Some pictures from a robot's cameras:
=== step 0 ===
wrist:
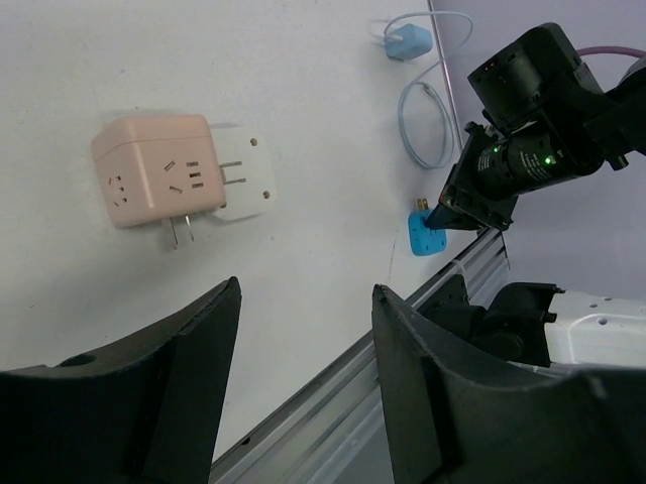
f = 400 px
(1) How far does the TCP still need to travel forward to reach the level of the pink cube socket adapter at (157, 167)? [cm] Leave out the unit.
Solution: 8.9
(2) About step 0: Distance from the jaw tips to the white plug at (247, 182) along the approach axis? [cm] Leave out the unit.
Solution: 13.7
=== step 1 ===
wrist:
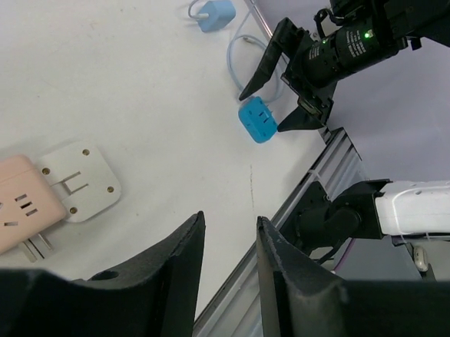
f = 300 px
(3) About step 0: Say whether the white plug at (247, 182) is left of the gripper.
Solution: Yes
